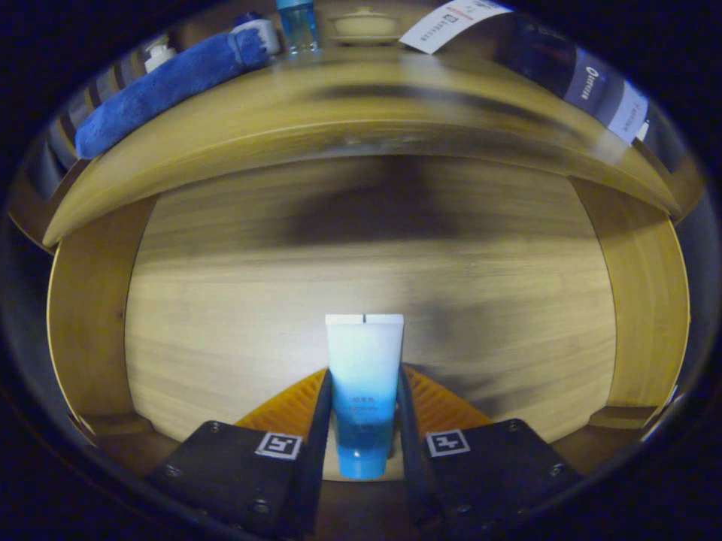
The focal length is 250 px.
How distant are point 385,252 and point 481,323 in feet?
0.310

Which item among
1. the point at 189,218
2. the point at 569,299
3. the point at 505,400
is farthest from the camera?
the point at 189,218

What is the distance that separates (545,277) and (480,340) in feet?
0.292

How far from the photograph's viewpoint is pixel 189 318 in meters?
0.169

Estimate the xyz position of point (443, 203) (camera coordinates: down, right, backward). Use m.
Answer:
(-0.067, 0.070, -0.196)

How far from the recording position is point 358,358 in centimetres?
11.8

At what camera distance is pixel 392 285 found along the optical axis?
0.174m

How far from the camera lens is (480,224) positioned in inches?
7.38

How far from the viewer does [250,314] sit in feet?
0.558

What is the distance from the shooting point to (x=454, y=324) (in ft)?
0.532

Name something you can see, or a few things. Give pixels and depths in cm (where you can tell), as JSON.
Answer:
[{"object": "countertop", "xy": [361, 98]}, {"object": "open drawer", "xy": [368, 300], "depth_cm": 17.1}]

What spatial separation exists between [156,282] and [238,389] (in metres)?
0.148

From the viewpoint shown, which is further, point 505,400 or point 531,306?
point 531,306

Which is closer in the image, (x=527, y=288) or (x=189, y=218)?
(x=527, y=288)

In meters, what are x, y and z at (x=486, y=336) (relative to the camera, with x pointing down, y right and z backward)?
(0.054, 0.091, -0.157)

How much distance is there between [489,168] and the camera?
21.1 centimetres

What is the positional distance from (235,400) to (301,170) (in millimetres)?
238

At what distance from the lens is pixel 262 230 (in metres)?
0.195
